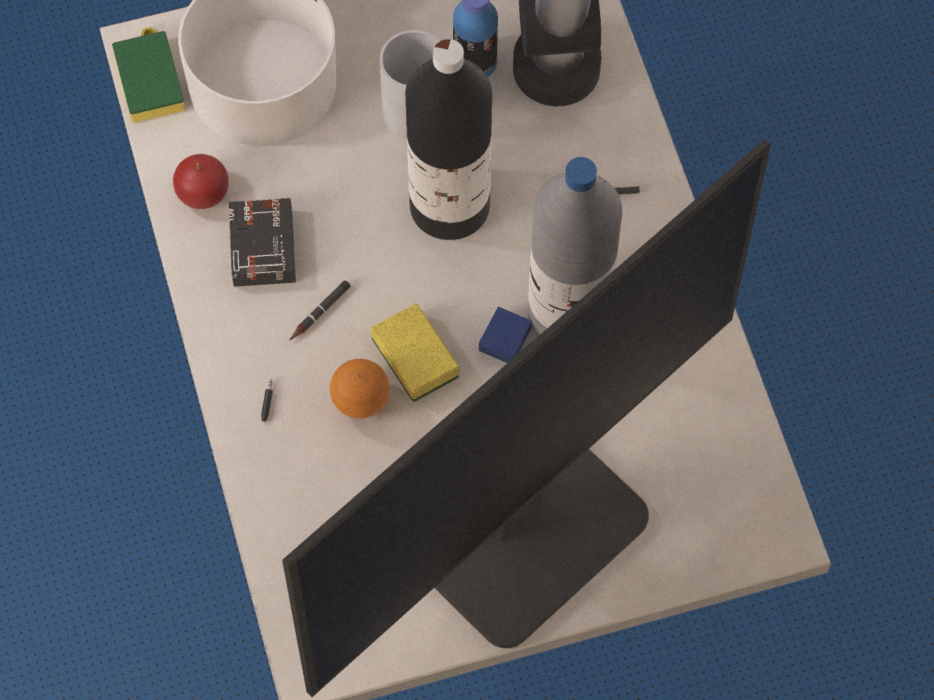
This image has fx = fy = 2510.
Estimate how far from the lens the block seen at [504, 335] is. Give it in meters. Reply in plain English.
The image puts the block seen at [504, 335] at a depth of 2.65 m.

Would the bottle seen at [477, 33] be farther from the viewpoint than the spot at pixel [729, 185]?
yep

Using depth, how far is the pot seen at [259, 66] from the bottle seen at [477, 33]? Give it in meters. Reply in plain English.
Measured point to point, the pot seen at [259, 66] and the bottle seen at [477, 33] are 0.26 m apart.

